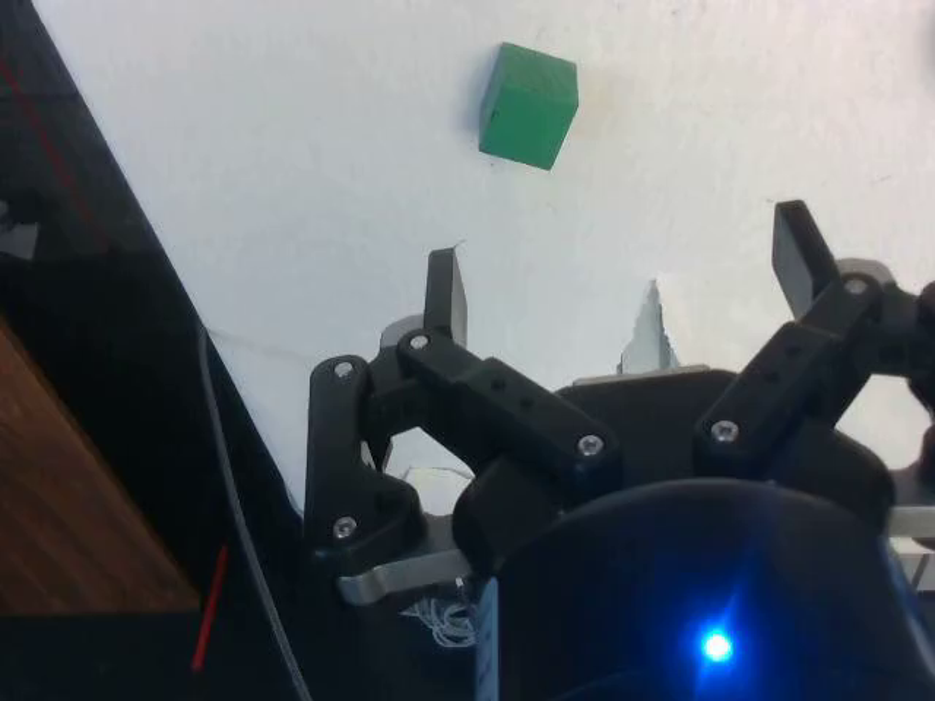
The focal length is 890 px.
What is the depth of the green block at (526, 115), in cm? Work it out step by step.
Real span ≈ 6.6 cm
Endpoints: (513, 159), (545, 54)
Span in the image = √((545 - 513)² + (159 - 54)²) = 110 px
Distance from the camera = focal length · real span / span in the image = 890 · 6.6 / 110 = 53.4 cm
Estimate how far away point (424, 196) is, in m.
0.640
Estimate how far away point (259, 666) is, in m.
1.138
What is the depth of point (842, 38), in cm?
54.4
